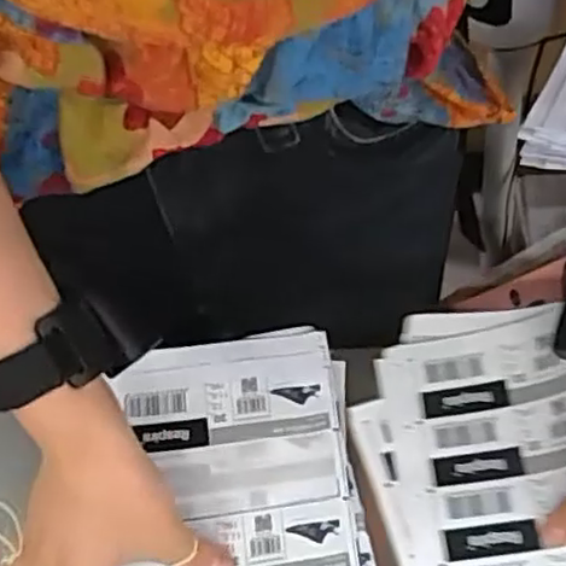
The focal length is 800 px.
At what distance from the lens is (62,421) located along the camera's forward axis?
0.368m

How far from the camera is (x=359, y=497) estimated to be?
17.79 inches

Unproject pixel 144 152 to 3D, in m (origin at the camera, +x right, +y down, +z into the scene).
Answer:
(-0.062, -0.059, 0.382)

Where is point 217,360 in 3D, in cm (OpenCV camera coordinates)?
(-4.0, 4.9, 50.1)

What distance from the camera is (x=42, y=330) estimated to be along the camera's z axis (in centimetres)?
36.4

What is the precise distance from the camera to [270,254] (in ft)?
1.613

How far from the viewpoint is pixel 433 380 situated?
1.584ft

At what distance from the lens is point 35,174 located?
419mm

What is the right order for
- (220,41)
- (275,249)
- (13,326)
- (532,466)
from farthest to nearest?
(275,249) → (532,466) → (13,326) → (220,41)

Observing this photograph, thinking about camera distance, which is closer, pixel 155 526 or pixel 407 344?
pixel 155 526

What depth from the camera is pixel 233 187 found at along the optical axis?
0.442 metres

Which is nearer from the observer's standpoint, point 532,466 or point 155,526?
point 155,526

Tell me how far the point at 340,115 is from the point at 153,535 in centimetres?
22.9

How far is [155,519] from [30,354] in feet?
0.335

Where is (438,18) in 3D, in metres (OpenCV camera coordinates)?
(0.059, -0.098, 0.304)

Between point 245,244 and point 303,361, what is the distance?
0.081 metres

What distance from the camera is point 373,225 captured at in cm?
48.7

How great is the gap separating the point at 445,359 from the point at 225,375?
5.41 inches

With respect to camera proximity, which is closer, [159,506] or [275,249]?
[159,506]

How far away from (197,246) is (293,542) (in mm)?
180

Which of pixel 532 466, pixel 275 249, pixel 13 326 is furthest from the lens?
pixel 275 249

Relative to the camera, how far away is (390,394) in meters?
0.484

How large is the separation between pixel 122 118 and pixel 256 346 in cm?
17.7
